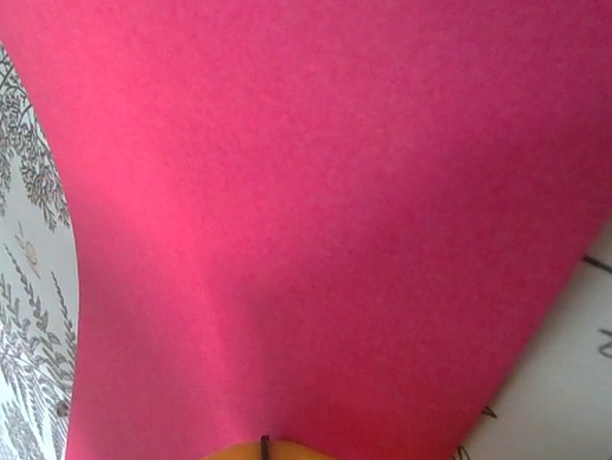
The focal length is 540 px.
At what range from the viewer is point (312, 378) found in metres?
0.08

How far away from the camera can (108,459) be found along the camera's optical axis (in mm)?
149

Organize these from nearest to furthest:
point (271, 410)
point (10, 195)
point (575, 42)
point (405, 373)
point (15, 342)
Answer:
point (575, 42) → point (405, 373) → point (271, 410) → point (10, 195) → point (15, 342)

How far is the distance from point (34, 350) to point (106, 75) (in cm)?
13.5

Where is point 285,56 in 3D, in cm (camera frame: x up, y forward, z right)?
(2.1, 6.8, -0.3)

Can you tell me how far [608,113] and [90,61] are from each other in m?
0.09

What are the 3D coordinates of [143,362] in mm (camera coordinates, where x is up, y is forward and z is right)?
(-29, 116, -36)

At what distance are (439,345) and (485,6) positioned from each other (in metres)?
0.04

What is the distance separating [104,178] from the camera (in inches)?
4.23

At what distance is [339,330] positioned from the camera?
0.238 ft

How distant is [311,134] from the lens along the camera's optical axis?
0.222ft

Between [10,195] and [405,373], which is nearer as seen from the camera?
[405,373]

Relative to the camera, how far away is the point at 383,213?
0.06 meters

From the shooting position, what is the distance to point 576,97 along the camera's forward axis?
47 mm

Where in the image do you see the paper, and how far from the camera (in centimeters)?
(339, 192), 6.7 centimeters

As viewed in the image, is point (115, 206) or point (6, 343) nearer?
point (115, 206)

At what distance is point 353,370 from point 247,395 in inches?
1.05

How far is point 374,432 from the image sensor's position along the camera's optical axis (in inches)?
2.88
